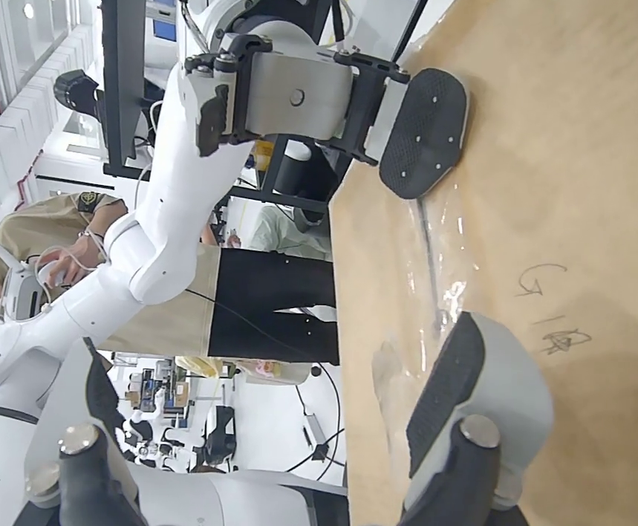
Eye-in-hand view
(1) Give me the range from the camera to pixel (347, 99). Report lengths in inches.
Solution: 8.6 in.
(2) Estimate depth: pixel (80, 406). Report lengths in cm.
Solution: 8.3 cm.
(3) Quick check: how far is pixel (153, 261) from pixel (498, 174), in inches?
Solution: 15.8 in.
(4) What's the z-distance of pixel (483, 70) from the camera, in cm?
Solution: 17.9 cm.
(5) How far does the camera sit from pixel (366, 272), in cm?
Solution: 26.0 cm.
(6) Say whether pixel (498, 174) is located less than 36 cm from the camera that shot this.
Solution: Yes.
